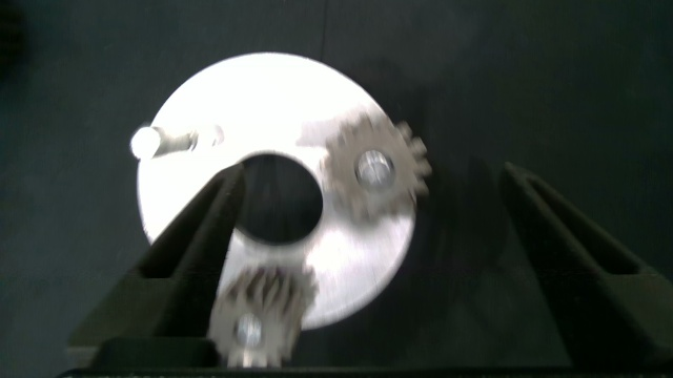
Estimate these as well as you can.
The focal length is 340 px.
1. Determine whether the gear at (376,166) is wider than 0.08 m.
No.
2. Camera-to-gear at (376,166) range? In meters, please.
0.136
